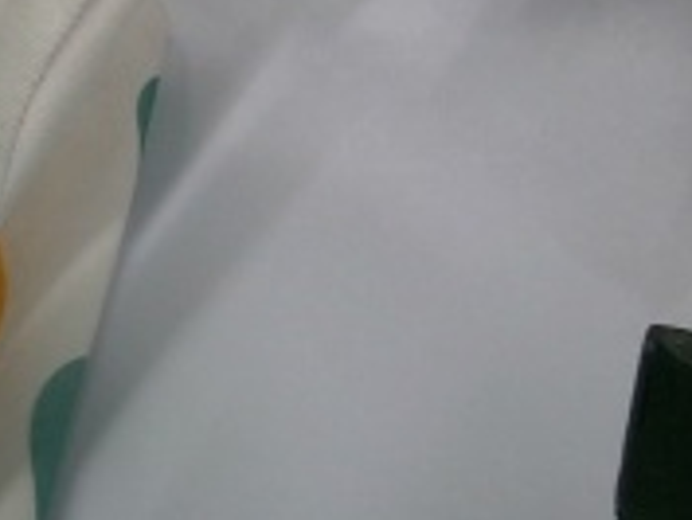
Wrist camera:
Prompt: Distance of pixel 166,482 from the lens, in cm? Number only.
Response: 20.2

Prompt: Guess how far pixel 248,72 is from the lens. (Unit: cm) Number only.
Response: 28.4

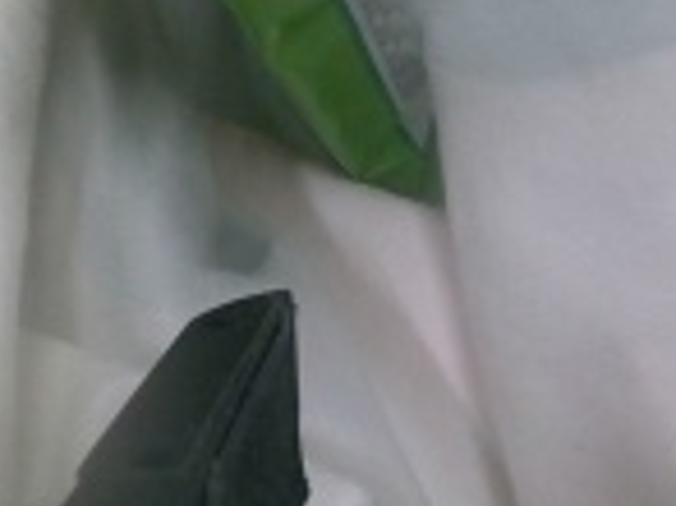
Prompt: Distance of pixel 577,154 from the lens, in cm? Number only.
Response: 14.8

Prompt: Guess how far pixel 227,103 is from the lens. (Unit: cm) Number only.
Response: 20.4

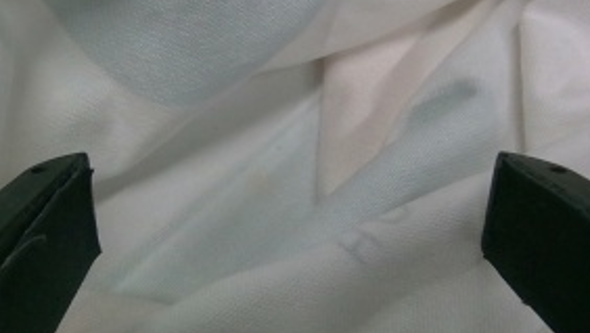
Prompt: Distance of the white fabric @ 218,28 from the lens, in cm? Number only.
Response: 13.2

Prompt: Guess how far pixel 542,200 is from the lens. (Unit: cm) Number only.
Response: 8.2

